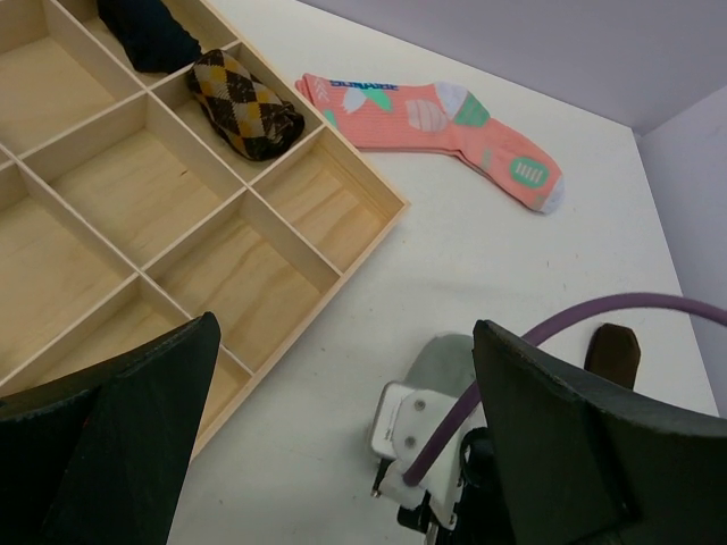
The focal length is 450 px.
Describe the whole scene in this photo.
A light wooden tray split into compartments sits on a white surface, with a few rolled-up items in it and a patterned piece of clothing lying flat beside it. Dark gripper jaws and a purple cable show in the foreground, and a plain pale wall is behind.
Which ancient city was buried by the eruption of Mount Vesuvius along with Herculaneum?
Pompeii was buried by the eruption in AD 79.
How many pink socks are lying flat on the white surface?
There is one pink sock lying flat.
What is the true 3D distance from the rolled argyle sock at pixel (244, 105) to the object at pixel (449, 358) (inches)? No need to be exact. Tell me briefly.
About 12 inches.
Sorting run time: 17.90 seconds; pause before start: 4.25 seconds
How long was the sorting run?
17.90 seconds
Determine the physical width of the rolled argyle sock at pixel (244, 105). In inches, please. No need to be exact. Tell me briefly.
About 2 inches across.
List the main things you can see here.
Divided wooden tray, socks, gripper jaws, purple cable
